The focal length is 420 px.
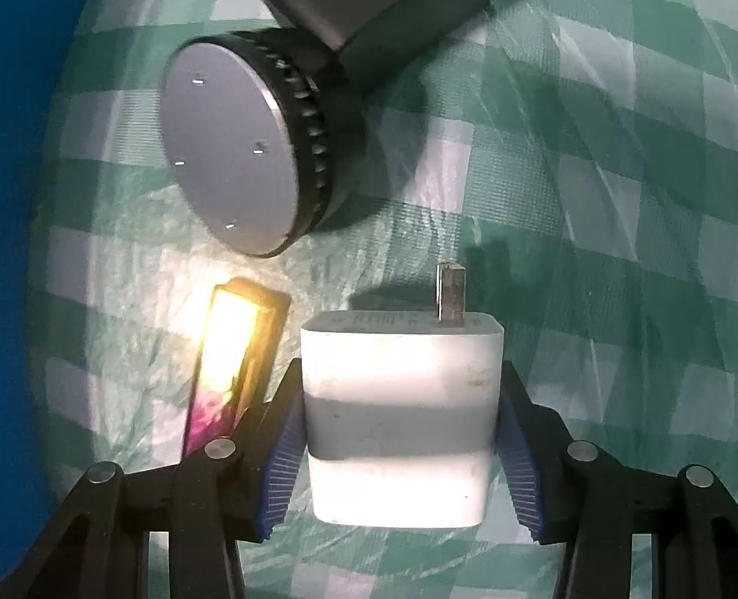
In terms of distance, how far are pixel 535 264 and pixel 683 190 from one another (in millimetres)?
65

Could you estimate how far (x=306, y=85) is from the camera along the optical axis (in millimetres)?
79

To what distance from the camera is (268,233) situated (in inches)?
3.76

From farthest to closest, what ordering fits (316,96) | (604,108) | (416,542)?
1. (416,542)
2. (604,108)
3. (316,96)

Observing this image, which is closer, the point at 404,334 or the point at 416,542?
the point at 404,334

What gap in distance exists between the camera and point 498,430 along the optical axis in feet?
0.325

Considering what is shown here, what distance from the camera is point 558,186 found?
0.394 ft

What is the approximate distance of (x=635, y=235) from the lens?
0.389 feet

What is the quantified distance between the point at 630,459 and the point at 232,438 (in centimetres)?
14.2

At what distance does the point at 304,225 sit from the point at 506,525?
134mm

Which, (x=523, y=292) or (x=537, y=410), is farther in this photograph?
(x=523, y=292)

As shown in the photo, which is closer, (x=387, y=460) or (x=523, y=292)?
(x=387, y=460)

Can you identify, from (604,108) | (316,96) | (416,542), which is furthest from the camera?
(416,542)

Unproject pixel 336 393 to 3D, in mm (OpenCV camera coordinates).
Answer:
(-8, 23, 98)

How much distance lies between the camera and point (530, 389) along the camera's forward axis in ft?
0.429

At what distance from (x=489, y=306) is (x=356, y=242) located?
4.7 centimetres

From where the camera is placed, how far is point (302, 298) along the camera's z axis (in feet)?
0.441

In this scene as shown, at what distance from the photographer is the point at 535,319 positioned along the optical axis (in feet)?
0.417

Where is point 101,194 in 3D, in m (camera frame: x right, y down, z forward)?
(-0.108, -0.039, 0.138)

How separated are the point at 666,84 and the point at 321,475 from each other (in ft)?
0.569

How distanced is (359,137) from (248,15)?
0.270 ft

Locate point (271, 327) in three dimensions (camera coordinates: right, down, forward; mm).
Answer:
(-32, 9, 133)

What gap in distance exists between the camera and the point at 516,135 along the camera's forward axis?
119 mm
